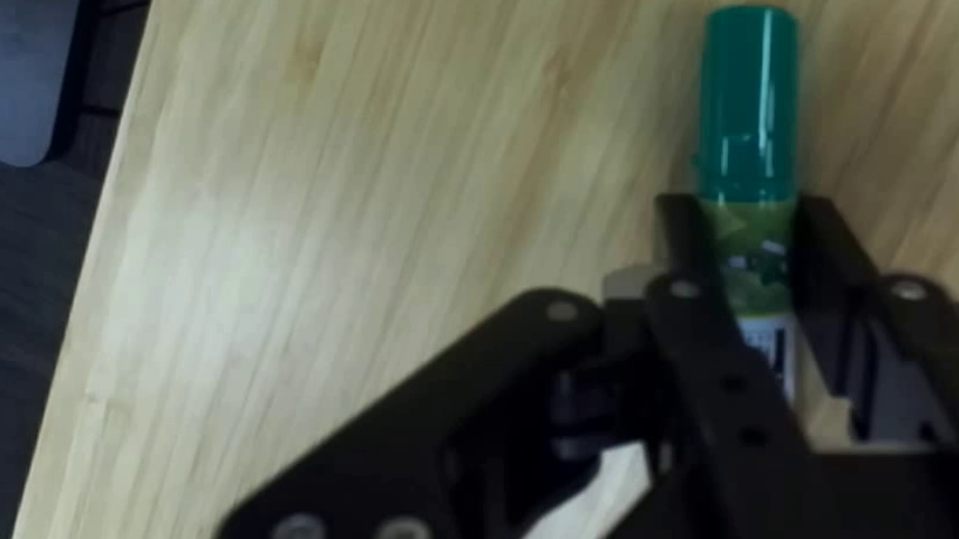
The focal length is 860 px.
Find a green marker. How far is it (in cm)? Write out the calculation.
Position in the image: (750, 59)
Opposite edges: (701, 202), (795, 202)
Span in pixels = 795 − 701 = 94 px
Actual span ≈ 1.7 cm
Depth = focal length × actual span ÷ span in pixels = 860 × 1.7 ÷ 94 = 15.6 cm
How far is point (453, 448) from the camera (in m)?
0.093
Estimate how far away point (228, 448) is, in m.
0.209
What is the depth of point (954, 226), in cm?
16.5
